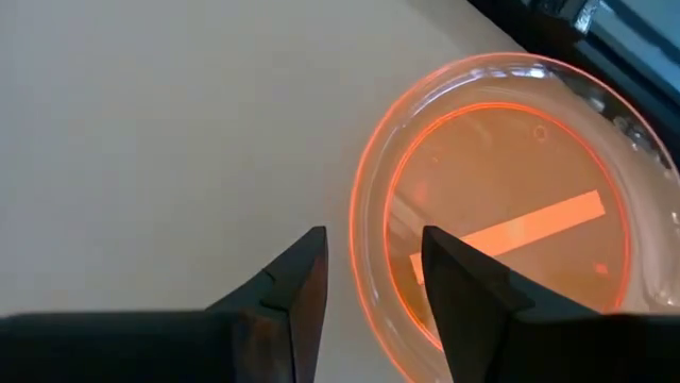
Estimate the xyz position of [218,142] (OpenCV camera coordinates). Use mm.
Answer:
(-49, -21, 140)

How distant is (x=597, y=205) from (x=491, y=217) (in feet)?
0.182

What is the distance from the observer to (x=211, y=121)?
141 millimetres

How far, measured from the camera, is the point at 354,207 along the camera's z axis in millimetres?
144

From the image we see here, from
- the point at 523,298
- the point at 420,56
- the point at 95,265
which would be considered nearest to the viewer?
the point at 523,298

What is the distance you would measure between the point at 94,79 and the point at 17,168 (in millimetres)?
43

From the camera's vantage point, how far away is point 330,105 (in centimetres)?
15.0

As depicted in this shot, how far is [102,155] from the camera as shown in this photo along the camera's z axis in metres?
0.132

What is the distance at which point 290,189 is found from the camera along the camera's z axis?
14.1 centimetres

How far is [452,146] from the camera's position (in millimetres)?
155

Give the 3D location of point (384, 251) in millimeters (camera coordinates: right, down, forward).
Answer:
(18, 24, 143)

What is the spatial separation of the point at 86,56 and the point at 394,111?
12.8 centimetres

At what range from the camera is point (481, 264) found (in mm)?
78

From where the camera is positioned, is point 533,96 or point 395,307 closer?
point 395,307

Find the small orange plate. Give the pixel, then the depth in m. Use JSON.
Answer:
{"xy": [499, 230], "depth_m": 0.152}

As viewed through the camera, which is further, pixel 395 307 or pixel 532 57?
pixel 532 57

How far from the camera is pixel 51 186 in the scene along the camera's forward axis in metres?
0.127

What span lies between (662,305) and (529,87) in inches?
4.65
